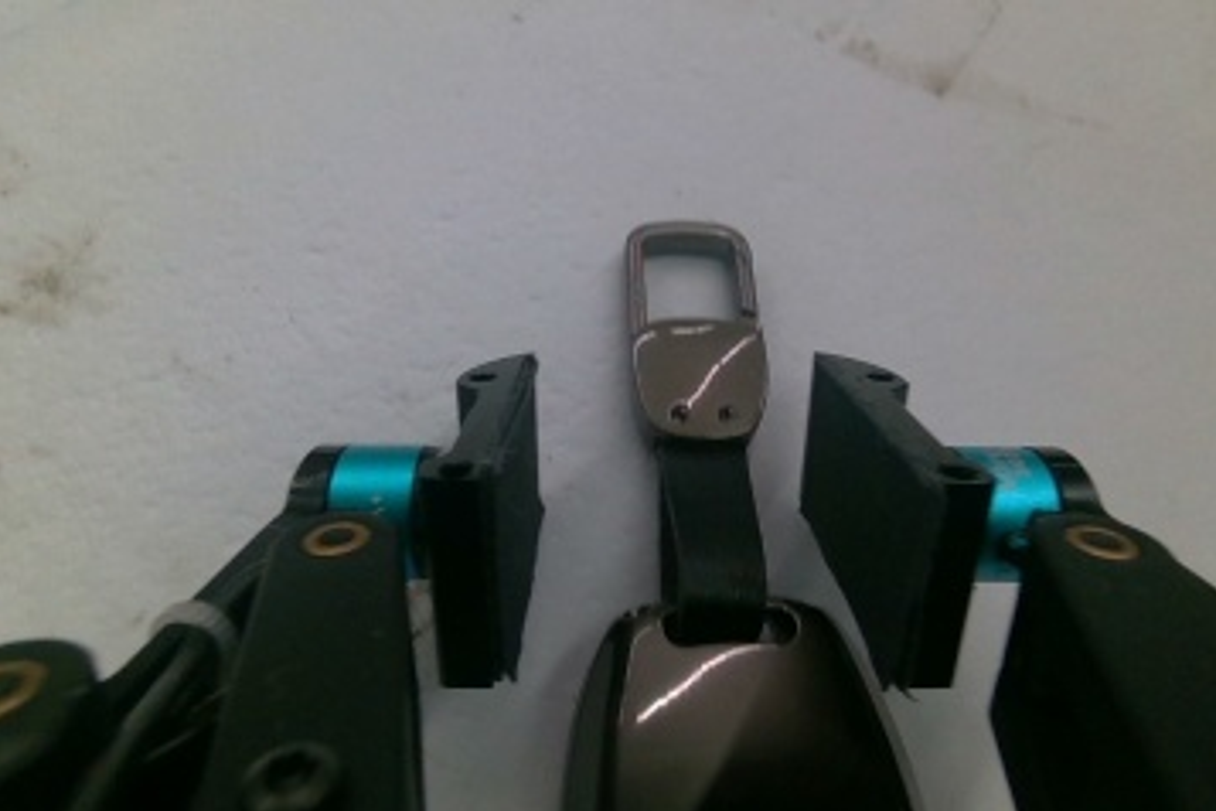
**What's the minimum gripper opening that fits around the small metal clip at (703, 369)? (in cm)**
2.0 cm

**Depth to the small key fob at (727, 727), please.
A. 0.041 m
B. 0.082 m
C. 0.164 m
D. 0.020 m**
B

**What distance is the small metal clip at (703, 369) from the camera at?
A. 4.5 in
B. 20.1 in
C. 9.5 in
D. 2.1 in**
A

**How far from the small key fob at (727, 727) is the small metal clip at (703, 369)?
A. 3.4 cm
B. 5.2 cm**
B

